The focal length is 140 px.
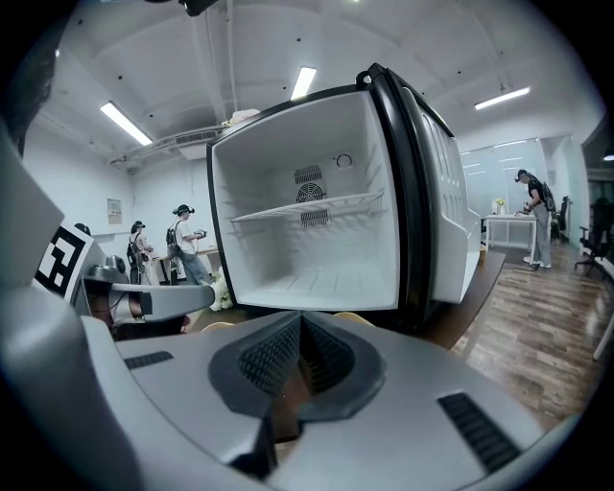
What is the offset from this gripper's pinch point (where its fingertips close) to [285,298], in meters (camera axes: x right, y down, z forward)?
(-0.043, 0.090, 0.235)

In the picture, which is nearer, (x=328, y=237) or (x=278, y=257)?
(x=328, y=237)

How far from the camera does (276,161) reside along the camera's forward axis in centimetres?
45.0

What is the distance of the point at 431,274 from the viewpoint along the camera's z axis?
0.18m

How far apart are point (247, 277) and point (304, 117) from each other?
427 millimetres

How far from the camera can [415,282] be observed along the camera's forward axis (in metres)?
0.20

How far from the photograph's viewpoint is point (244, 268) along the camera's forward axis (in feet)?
1.26

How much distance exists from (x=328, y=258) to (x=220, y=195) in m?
0.38

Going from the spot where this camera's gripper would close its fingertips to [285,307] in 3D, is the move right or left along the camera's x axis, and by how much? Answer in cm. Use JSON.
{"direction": "left", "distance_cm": 3.9}

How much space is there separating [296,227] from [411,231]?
0.36 meters

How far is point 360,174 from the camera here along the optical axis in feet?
1.33

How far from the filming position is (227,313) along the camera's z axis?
385 mm

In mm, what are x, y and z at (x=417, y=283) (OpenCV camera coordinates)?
(179, 68, 192)

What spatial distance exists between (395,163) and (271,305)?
1.260 feet

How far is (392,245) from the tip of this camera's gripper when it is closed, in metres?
0.21

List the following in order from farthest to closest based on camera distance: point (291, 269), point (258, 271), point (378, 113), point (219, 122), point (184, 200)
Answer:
1. point (184, 200)
2. point (219, 122)
3. point (291, 269)
4. point (258, 271)
5. point (378, 113)

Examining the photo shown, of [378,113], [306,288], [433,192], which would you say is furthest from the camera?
[306,288]

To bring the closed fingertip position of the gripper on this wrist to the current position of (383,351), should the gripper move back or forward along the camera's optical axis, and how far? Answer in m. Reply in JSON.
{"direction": "back", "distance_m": 0.054}

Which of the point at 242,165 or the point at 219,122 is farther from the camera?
the point at 219,122

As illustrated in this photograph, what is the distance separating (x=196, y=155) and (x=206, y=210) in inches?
52.86

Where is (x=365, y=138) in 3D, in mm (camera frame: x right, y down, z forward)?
(135, -234, 276)

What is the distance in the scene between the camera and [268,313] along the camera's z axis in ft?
1.09

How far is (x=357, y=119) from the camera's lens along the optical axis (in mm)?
255

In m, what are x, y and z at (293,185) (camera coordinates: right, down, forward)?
(-0.043, -0.189, 0.473)

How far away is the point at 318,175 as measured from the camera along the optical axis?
0.44m

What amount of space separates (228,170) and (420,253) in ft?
1.54
